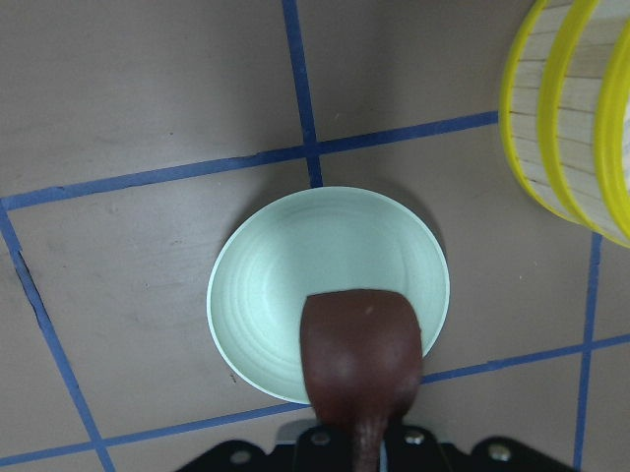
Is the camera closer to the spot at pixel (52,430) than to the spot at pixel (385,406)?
nope
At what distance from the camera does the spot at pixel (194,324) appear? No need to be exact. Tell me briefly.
39 centimetres or so.
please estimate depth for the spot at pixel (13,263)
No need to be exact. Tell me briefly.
Estimated at 36 centimetres.
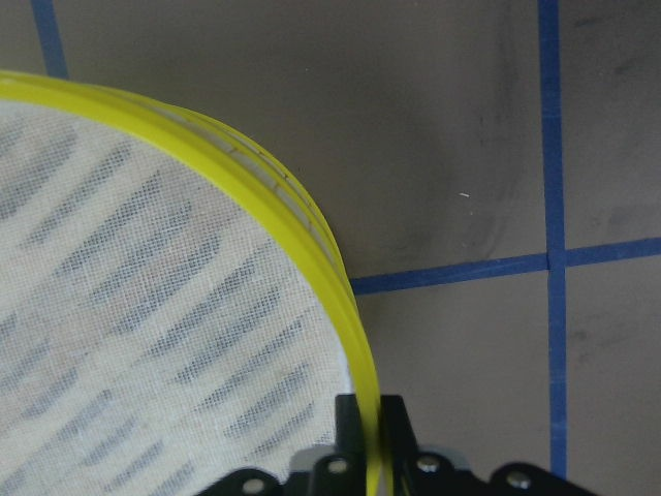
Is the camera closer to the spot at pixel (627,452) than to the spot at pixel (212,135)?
nope
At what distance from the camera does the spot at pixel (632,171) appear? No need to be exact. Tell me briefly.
25 centimetres or so.
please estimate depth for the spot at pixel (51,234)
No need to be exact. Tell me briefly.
Estimated at 16 centimetres.
